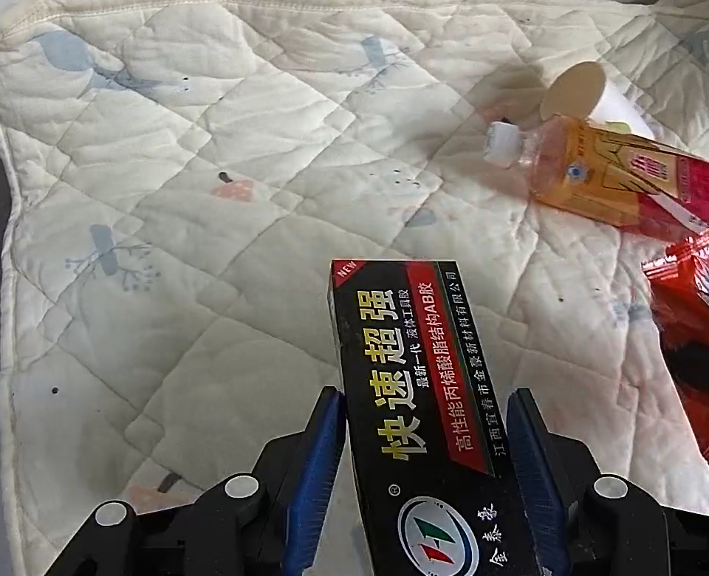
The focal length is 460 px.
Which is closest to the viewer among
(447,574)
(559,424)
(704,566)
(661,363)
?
(704,566)

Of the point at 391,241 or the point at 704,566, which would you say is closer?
the point at 704,566

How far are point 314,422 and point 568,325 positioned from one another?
0.608 feet

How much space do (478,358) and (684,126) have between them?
38.7cm

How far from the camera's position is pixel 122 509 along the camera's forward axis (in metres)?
0.073

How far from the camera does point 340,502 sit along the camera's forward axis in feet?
0.539

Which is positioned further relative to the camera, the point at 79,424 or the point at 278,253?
the point at 278,253

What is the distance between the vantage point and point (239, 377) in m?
0.192

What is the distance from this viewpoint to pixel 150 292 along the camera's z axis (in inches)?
8.33

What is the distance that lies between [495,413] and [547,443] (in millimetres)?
27

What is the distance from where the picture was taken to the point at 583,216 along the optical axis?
0.959 feet

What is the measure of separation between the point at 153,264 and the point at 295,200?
0.302ft

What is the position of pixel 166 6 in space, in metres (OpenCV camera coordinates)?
(-0.108, -0.149, 0.197)

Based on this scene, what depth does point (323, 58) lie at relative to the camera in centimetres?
26.2

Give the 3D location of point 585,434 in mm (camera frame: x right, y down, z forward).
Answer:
(110, 73, 193)

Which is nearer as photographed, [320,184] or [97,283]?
[97,283]

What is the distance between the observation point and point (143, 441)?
167mm

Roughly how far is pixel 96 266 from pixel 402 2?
0.768 feet

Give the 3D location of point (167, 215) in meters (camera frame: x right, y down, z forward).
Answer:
(-0.109, -0.041, 0.246)

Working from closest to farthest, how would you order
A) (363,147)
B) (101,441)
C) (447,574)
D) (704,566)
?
(704,566)
(447,574)
(101,441)
(363,147)

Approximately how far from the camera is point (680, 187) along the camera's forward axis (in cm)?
25.1

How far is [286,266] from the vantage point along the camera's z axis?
0.235 meters

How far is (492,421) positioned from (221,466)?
11.1 centimetres
